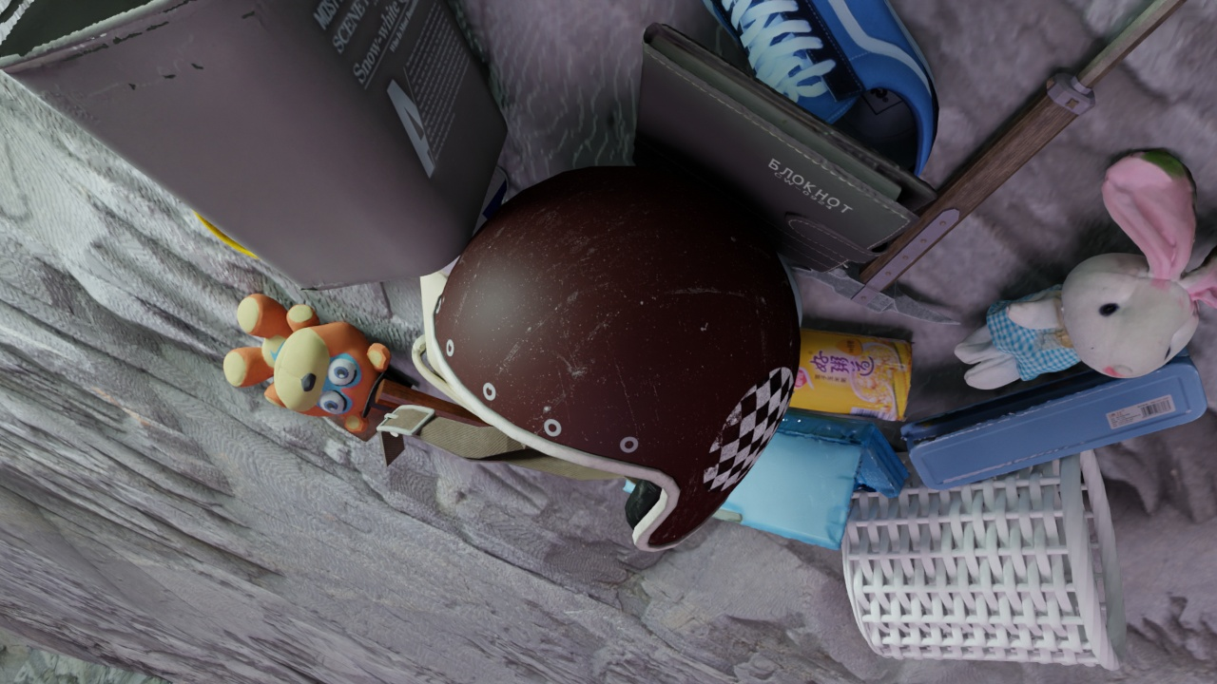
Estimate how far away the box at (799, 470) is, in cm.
76.8
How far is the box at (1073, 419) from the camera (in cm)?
67.6
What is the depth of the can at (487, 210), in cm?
64.9
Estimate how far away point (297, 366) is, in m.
0.82
